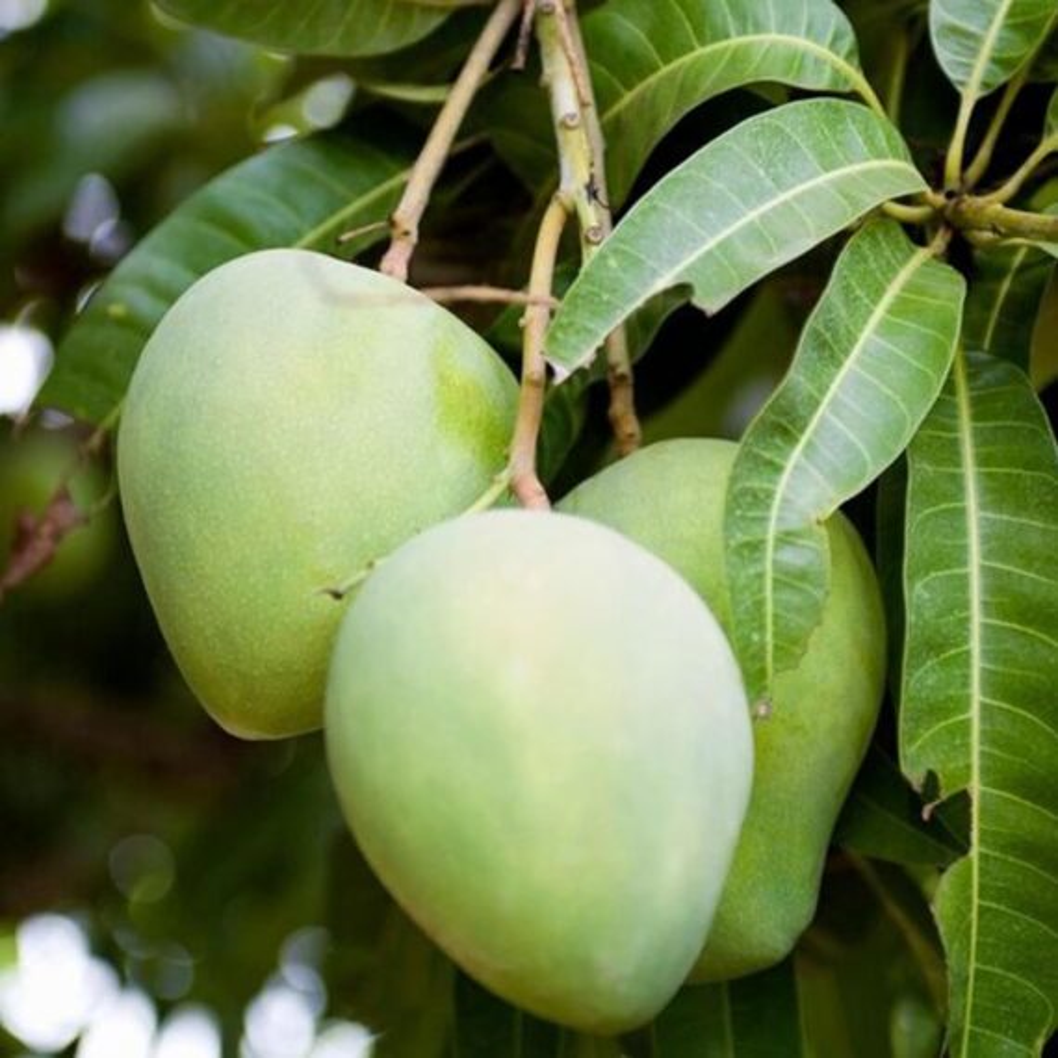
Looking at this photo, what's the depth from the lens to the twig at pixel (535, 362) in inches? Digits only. 29.3
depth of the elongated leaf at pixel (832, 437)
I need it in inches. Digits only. 29.5
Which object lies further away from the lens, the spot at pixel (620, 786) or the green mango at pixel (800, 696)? green mango at pixel (800, 696)
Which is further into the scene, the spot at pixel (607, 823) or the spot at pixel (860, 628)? spot at pixel (860, 628)
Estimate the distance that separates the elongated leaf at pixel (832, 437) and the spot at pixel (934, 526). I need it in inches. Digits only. 1.8
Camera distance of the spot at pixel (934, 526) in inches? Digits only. 30.7
